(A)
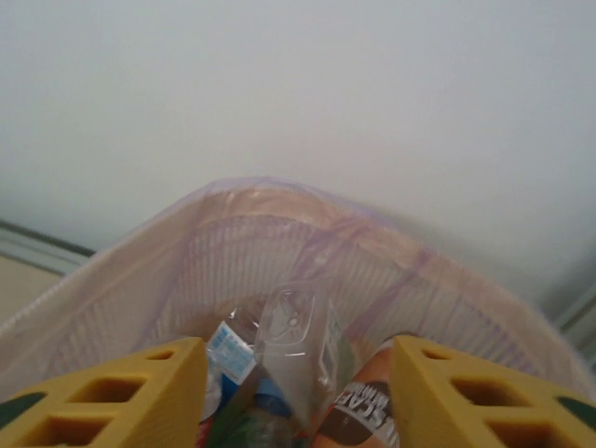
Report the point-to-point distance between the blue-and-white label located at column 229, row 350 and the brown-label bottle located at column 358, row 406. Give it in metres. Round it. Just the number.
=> 0.10
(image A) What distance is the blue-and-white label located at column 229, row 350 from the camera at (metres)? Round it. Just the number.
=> 0.27
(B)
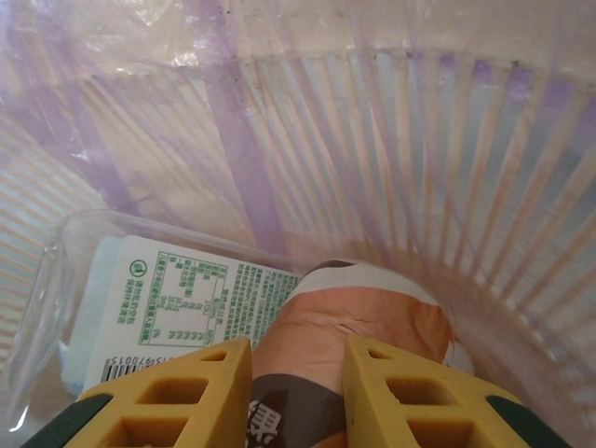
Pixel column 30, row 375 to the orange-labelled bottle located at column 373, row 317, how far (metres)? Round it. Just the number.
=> 0.18
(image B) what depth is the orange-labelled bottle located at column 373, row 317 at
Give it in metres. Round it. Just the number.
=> 0.09
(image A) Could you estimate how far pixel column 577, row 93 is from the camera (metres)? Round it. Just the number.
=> 0.32
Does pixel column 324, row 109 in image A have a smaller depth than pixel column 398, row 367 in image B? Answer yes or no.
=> No
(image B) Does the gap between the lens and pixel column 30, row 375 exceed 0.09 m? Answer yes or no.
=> Yes
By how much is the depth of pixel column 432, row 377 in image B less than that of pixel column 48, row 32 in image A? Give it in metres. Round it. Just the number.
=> 0.35
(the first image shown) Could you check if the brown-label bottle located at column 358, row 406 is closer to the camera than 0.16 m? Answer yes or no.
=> No
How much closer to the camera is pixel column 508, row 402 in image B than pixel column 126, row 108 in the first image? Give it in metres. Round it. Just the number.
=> 0.39
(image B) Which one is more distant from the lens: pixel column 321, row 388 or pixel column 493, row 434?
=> pixel column 321, row 388
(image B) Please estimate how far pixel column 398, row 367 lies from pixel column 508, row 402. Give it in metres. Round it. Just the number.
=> 0.02
